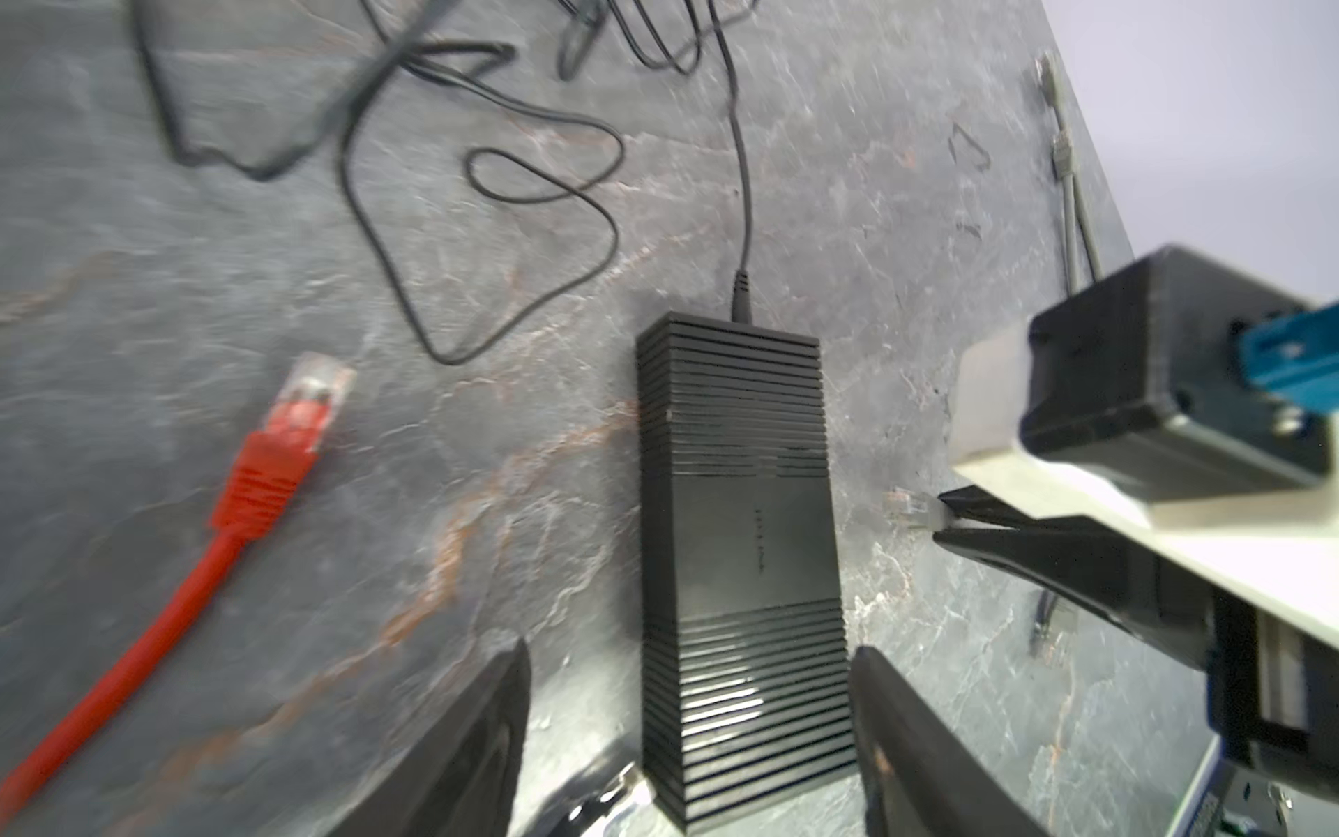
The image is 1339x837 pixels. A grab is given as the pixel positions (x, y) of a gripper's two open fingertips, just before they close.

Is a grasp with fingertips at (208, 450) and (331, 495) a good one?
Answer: Yes

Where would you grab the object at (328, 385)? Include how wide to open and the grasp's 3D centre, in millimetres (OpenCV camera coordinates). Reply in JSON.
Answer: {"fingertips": [[171, 478], [344, 523]], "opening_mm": 36, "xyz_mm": [-103, 21, 116]}

